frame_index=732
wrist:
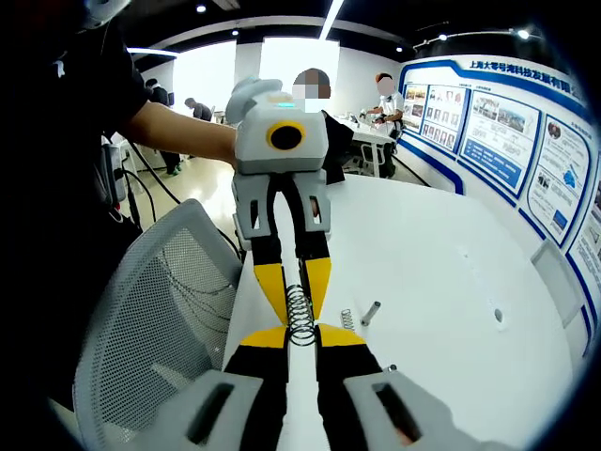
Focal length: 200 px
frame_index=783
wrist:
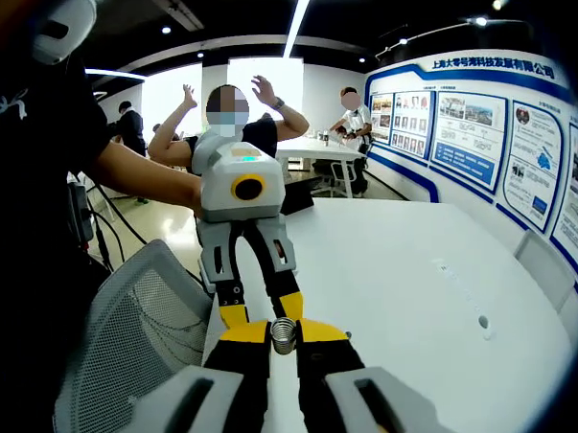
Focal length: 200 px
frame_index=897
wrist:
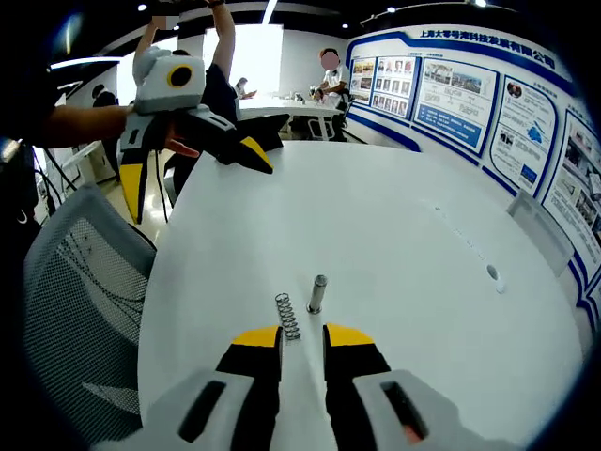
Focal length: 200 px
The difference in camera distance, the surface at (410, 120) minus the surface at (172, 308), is 203.0 centimetres.
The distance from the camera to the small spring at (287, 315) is 19.9 centimetres.
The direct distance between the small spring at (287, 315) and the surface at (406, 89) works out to 326.3 centimetres.
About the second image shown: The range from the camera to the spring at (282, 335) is 10.3 centimetres.
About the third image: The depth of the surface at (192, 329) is 17.4 centimetres.
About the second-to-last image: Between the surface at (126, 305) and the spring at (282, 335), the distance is 24.9 centimetres.
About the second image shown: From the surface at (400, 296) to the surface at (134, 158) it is 56.9 centimetres.
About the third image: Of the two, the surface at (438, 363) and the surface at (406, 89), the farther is the surface at (406, 89).
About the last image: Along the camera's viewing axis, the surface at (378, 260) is 27.7 centimetres out.
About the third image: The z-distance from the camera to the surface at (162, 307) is 18.5 centimetres.
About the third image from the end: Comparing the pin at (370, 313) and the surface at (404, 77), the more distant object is the surface at (404, 77).
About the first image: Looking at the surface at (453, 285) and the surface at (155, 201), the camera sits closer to the surface at (453, 285).
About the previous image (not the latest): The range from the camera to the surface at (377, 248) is 53.3 centimetres.
